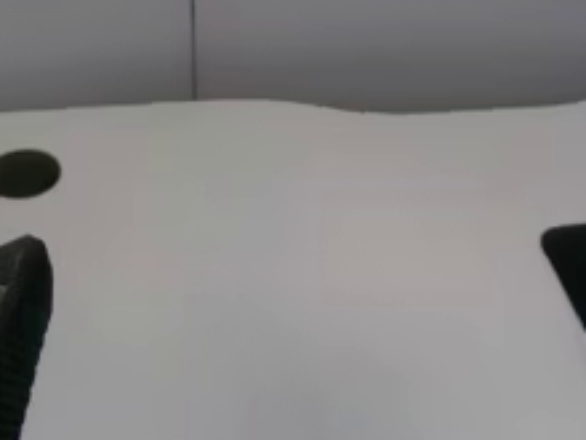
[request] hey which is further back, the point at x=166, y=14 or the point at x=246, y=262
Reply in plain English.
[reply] That's the point at x=166, y=14.
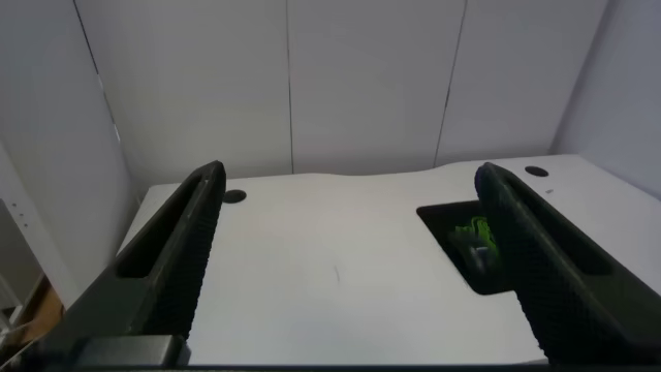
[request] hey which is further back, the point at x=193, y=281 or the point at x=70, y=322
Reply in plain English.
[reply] That's the point at x=193, y=281.
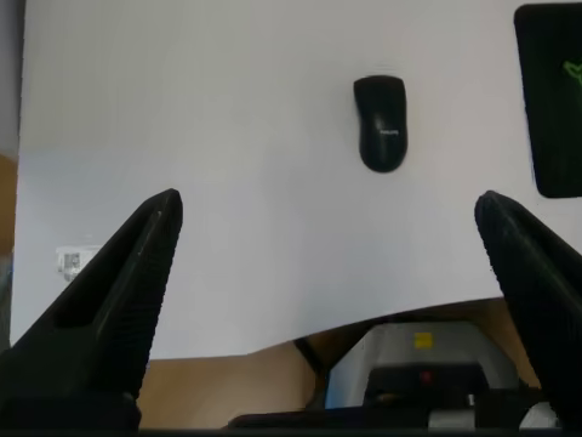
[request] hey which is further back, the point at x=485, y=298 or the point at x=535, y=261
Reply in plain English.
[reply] That's the point at x=485, y=298.
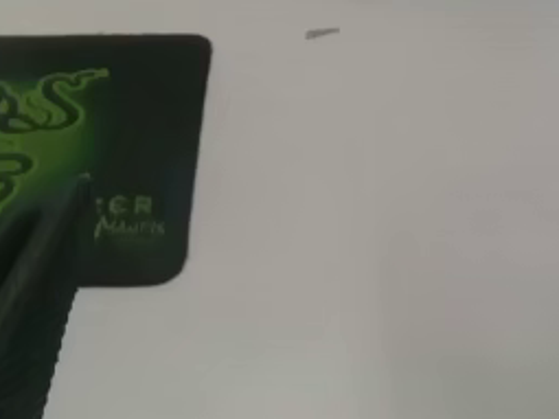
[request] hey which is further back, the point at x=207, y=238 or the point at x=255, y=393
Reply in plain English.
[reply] That's the point at x=207, y=238.
